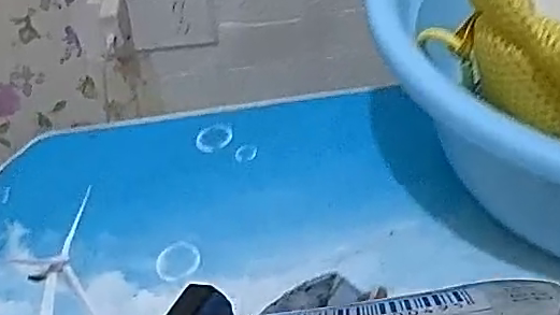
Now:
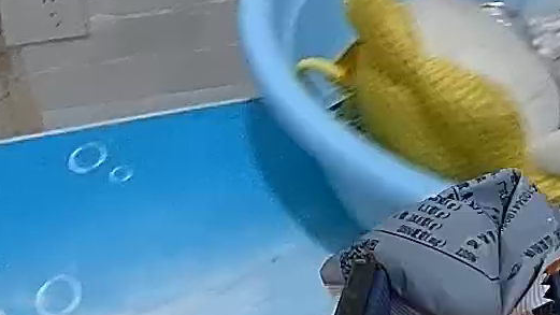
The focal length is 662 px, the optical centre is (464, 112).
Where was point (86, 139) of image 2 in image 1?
[212, 122]
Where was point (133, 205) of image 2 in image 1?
[264, 174]
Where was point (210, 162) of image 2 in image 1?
[339, 138]
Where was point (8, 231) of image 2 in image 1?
[140, 194]
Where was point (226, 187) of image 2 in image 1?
[354, 159]
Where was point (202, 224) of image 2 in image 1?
[330, 191]
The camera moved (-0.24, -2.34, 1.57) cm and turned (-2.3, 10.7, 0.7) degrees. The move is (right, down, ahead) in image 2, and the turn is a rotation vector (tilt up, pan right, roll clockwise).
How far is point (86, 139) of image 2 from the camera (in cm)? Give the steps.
Same point in image 1: (212, 122)
Lens distortion: too large to triangulate
Estimated depth ~ 29.7 cm
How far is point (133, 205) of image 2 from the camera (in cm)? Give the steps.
Same point in image 1: (264, 174)
Lens distortion: too large to triangulate
Estimated depth ~ 27.5 cm
